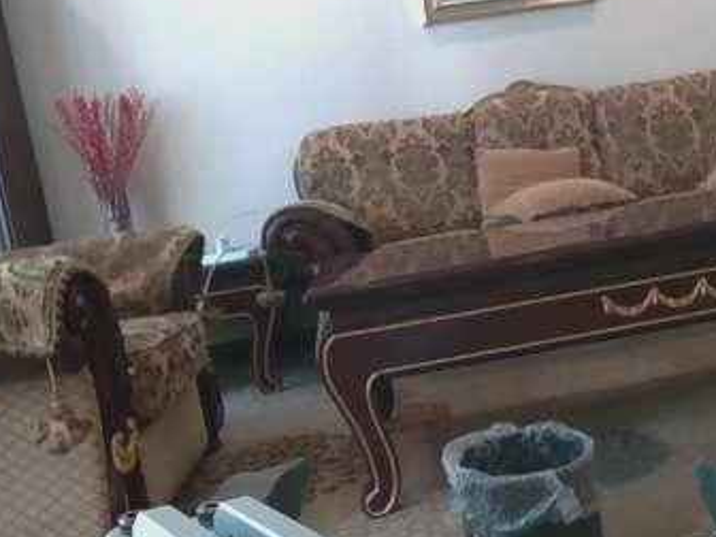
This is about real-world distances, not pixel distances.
the point at (152, 47) to the point at (422, 384) dist: 2.10 m
Euclidean the point at (111, 22)–the point at (194, 101): 0.49 m
the point at (627, 141) z distance from camera: 3.55 m
the point at (152, 47) distance from lens: 3.89 m
the point at (422, 384) distance from viewpoint: 2.76 m
camera depth of the point at (30, 148): 3.91 m
camera range to the point at (194, 101): 3.91 m
